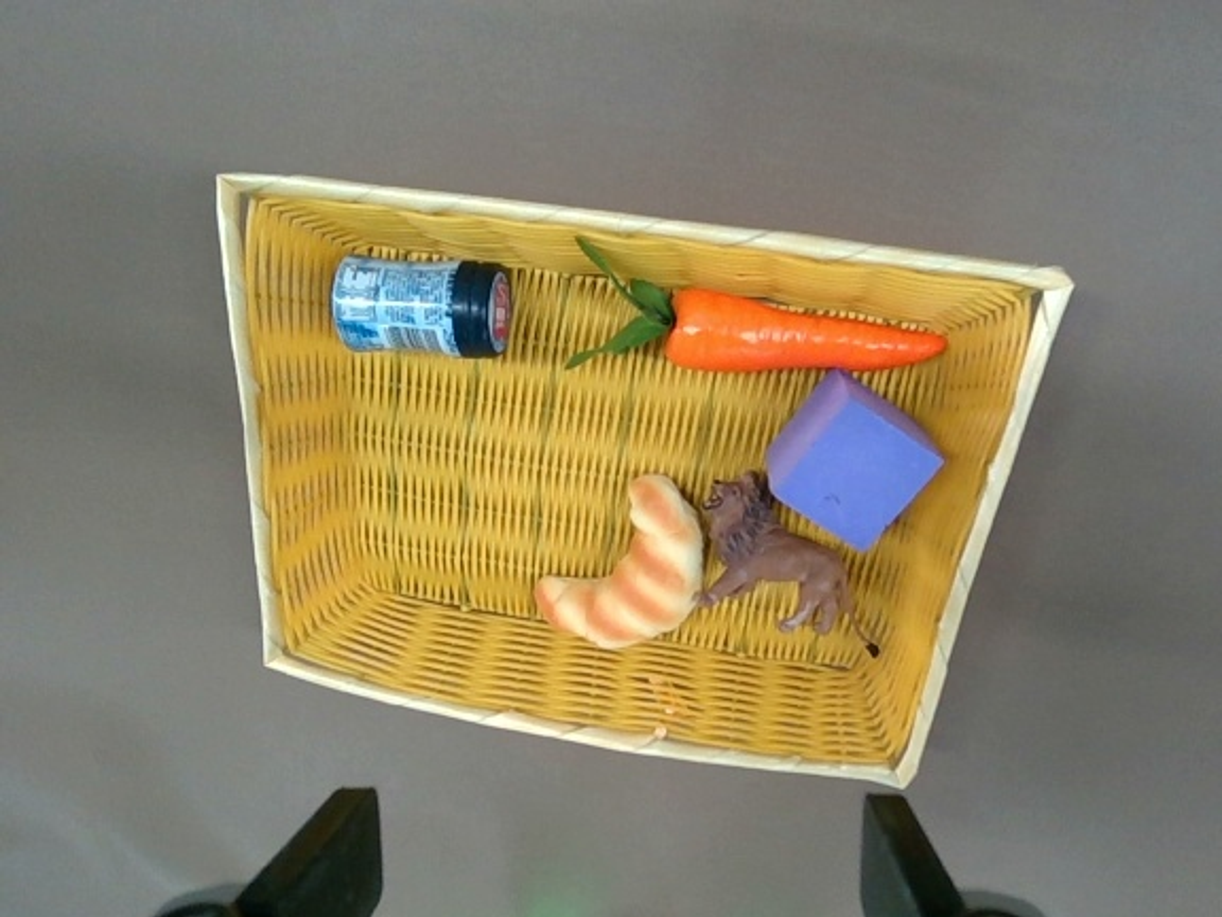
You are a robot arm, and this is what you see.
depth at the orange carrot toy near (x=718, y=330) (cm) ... 40.6
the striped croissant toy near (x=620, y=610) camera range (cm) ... 47.5
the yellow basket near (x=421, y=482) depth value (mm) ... 492
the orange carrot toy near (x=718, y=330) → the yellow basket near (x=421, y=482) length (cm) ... 20.7
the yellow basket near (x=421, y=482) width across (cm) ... 38.2
